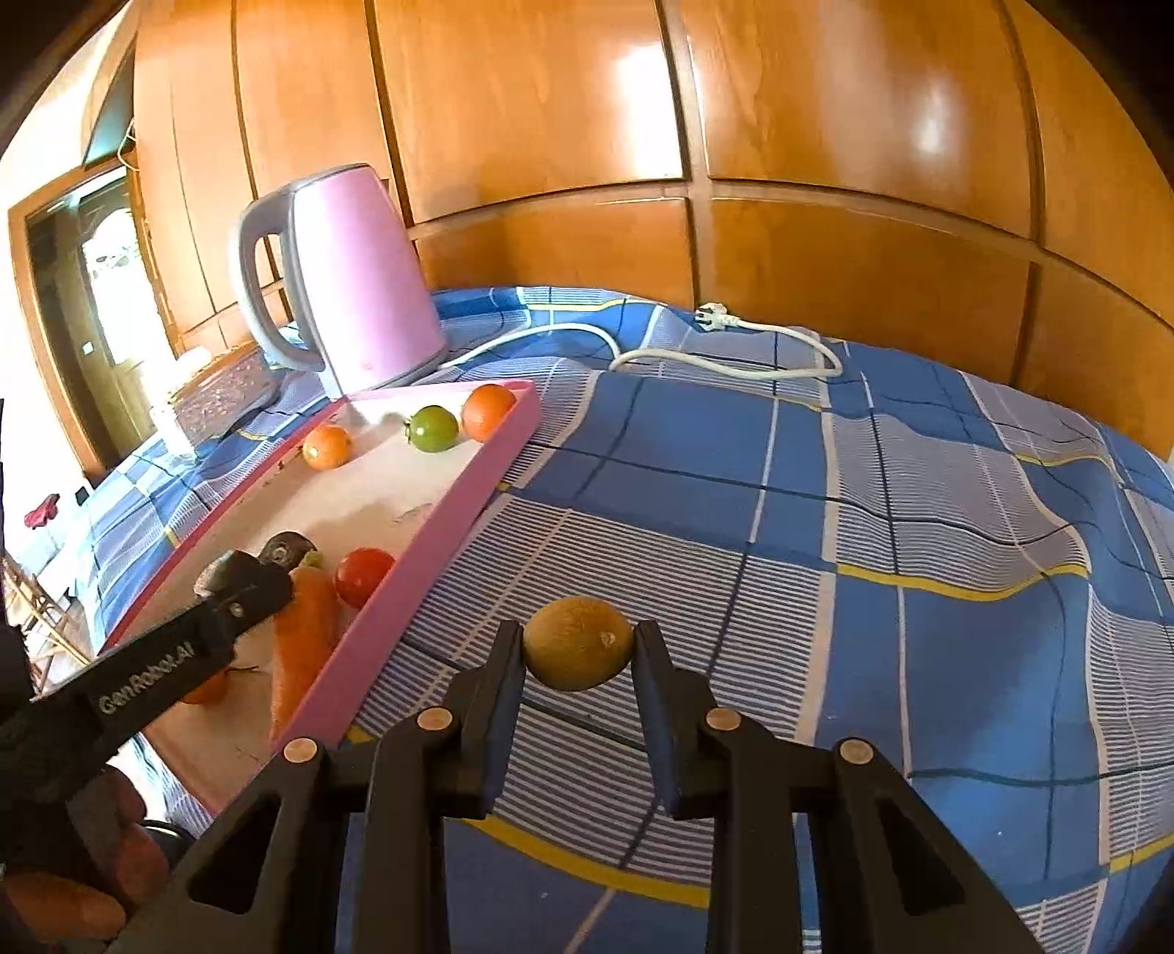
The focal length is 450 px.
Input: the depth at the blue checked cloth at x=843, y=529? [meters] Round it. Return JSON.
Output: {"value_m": 0.20}
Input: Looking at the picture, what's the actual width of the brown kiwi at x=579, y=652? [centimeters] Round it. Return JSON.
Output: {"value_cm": 3}
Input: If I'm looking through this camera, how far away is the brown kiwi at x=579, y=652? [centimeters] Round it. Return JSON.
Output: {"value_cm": 11}
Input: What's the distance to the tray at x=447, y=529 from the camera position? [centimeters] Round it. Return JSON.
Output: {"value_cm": 21}
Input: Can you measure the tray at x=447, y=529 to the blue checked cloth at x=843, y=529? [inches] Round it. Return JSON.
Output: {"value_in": 8}
